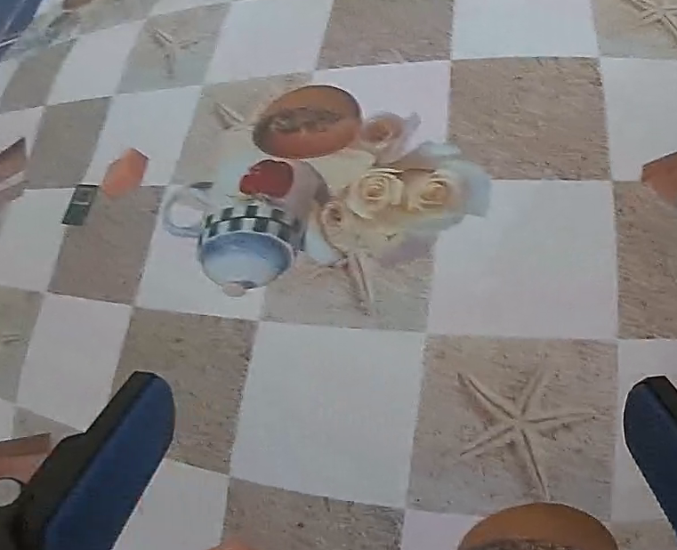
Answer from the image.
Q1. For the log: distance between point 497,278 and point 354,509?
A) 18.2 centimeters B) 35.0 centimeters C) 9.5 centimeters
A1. C

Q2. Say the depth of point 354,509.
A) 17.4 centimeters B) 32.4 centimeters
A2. A

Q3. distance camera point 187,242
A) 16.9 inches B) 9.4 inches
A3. B

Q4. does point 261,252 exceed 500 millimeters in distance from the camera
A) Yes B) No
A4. B

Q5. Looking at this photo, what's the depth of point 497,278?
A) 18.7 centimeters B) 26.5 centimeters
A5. A

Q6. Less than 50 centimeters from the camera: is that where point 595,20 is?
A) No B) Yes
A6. B

